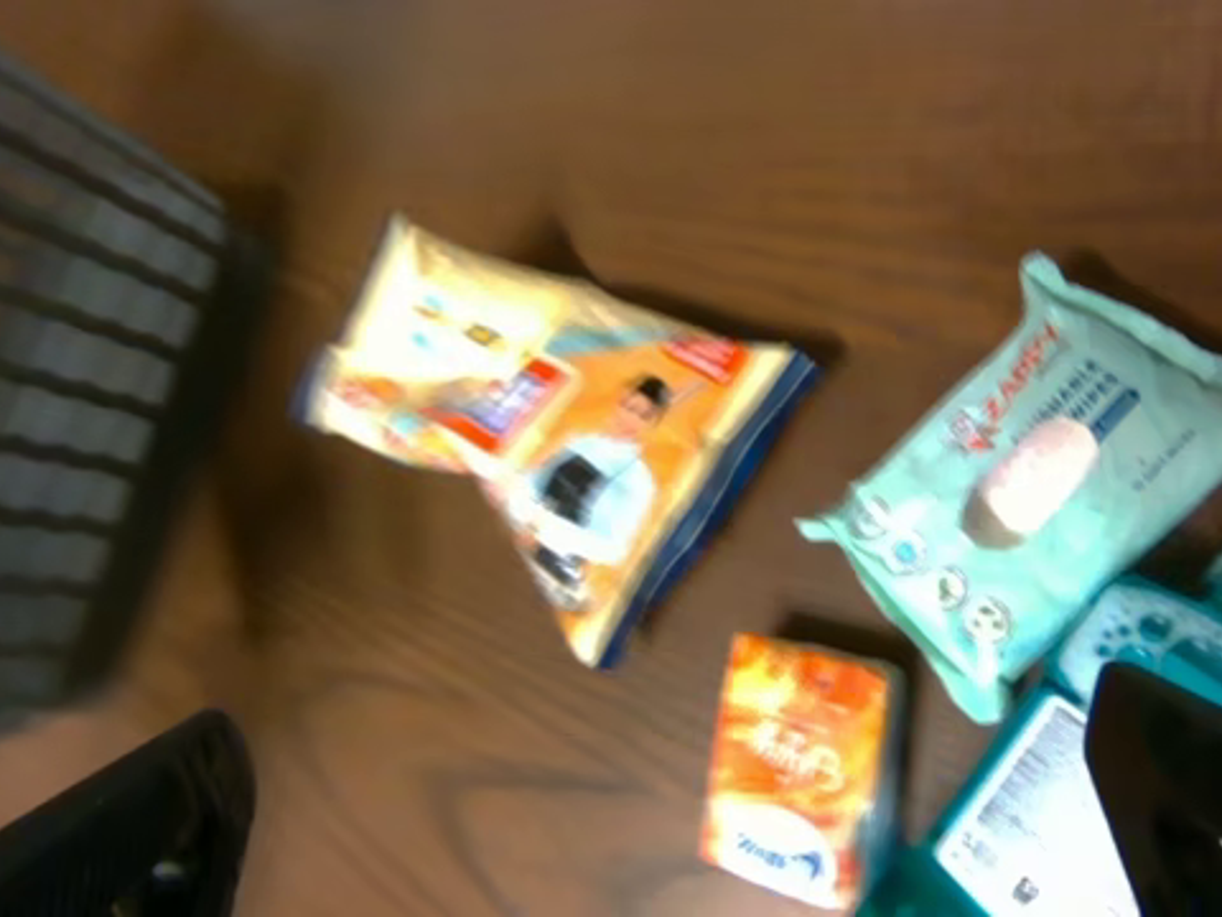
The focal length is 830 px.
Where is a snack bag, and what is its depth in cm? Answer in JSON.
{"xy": [502, 378], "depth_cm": 32.0}
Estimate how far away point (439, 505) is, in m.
0.395
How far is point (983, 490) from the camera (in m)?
0.236
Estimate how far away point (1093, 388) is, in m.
0.230
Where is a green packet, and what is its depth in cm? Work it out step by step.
Position in the image: (1078, 444)
Edge pixels: (887, 616), (1170, 330)
Span in pixels = √((1170 - 887)² + (616 - 330)²) = 402 px
Actual span ≈ 11.5 cm
Depth = focal length · actual span / span in pixels = 830 · 11.5 / 402 = 23.7 cm
